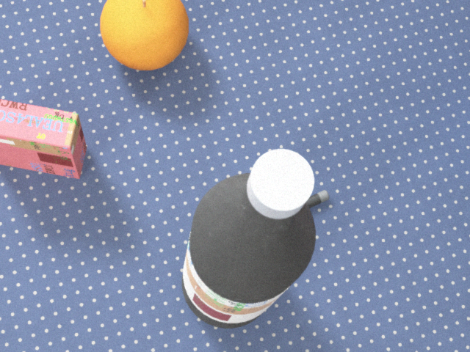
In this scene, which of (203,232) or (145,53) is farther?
(145,53)

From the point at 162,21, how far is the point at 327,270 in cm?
24.7

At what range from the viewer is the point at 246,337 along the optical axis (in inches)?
25.86

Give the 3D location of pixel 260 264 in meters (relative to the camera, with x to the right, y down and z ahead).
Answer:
(0.014, 0.050, 0.455)

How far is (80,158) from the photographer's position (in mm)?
664

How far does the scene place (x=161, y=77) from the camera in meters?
0.71

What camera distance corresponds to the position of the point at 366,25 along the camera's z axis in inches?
29.48

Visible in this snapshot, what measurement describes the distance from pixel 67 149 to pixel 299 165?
0.27 meters

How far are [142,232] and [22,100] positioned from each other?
0.512 feet

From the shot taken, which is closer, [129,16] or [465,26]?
[129,16]

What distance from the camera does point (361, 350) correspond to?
2.174 ft

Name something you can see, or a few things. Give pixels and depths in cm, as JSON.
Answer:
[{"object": "bottle", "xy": [250, 240], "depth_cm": 44.0}]

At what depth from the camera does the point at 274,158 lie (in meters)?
0.38

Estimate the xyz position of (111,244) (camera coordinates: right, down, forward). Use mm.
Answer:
(-102, 57, 668)

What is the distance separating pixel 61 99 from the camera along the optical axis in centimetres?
70.0

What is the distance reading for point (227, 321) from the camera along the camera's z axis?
2.006 ft

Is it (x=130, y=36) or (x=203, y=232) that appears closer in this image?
(x=203, y=232)

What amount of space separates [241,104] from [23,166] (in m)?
0.19
